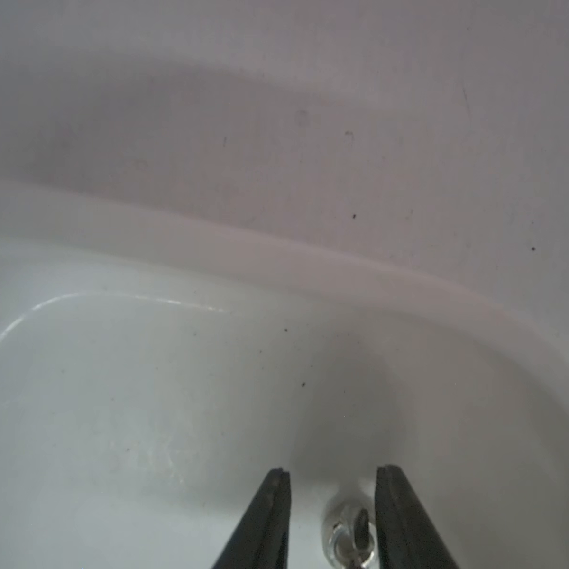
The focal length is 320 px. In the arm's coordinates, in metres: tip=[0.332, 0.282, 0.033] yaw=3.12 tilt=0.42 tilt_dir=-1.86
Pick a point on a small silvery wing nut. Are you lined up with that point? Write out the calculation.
Small silvery wing nut: at (347, 538)
Spot straight below the gripper: (315, 463)
Offset right in the picture ≈ 0.010 m
Offset up in the picture ≈ -0.023 m
Picture right, in the arm's axes = (cos(yaw), sin(yaw)) = (cos(3.12), sin(3.12)) = (-1.000, 0.022)
Picture up, in the arm's axes = (-sin(yaw), cos(yaw)) = (-0.022, -1.000)
Move = offset right × picture right + offset up × picture up = 0.010 × (-1.000, 0.022) + (-0.023) × (-0.022, -1.000) = (-0.009, 0.023) m
Target = tip + move = (0.332, 0.282) + (-0.009, 0.023) = (0.323, 0.305) m
Distance to move = √((-0.009)² + 0.023²) = 0.025 m
Lined up (within 0.02 m)? 0.025 ≥ 0.02, so no
